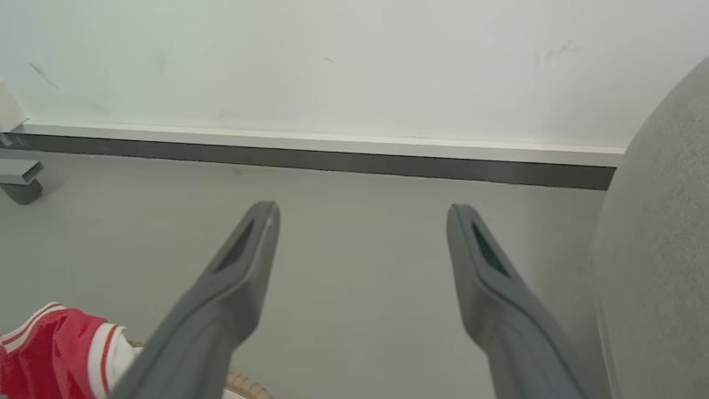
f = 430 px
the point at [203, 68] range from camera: 0.669 metres.
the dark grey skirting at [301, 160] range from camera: 0.735 metres.
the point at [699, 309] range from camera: 0.202 metres.
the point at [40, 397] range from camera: 0.319 metres.
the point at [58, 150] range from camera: 0.874 metres.
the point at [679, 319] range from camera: 0.219 metres.
